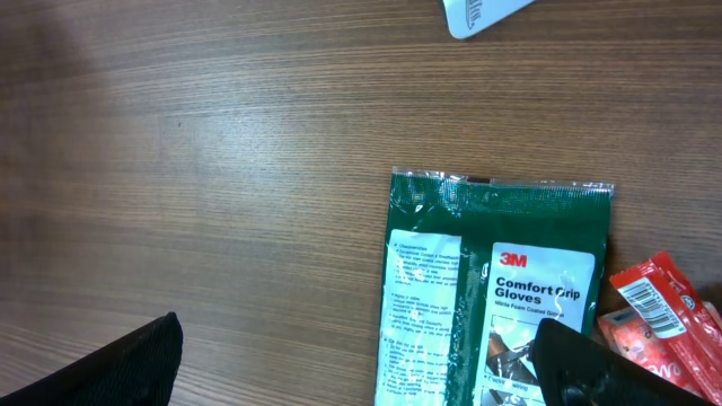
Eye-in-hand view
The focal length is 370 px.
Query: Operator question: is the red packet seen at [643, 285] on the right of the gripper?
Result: Yes.
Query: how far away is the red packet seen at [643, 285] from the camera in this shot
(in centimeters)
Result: Depth: 20.2 cm.
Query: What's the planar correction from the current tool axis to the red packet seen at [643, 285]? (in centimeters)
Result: Move 15.9 cm right and 5.5 cm down.
